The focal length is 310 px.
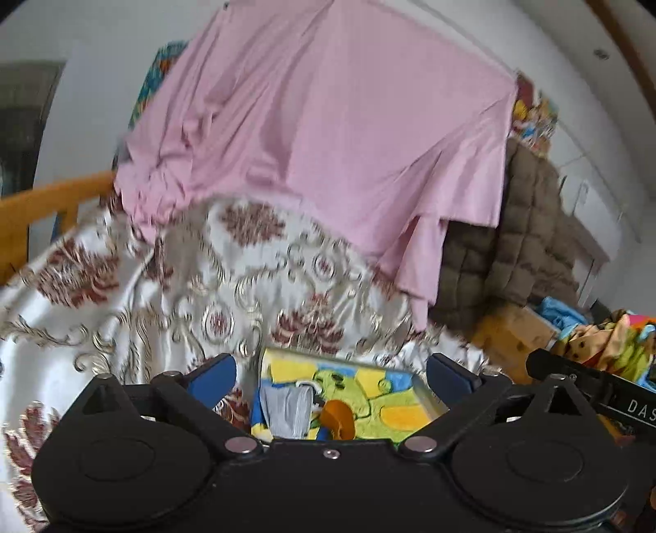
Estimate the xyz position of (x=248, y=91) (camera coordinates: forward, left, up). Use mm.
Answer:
(870, 285, 652)

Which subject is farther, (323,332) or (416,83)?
(416,83)

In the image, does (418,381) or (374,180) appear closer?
(418,381)

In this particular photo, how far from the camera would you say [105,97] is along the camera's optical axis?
0.785 meters

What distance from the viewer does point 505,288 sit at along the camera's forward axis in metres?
0.725

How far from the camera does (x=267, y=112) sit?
0.931m

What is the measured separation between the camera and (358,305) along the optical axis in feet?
2.318

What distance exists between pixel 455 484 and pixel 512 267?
832 millimetres

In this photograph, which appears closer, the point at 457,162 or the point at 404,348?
the point at 404,348

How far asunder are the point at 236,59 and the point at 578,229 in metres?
1.924

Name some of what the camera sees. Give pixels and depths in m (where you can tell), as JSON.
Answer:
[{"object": "grey cloth", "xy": [287, 410], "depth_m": 0.403}, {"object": "tray", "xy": [427, 392]}]

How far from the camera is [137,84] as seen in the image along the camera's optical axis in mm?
805

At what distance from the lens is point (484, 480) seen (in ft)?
0.145

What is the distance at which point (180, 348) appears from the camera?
44.8 cm

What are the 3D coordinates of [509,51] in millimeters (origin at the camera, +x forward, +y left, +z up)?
(1006, -886, 1159)

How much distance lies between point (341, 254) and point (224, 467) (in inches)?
29.34

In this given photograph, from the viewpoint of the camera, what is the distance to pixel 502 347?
74.7cm

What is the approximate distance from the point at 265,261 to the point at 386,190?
24.72 inches
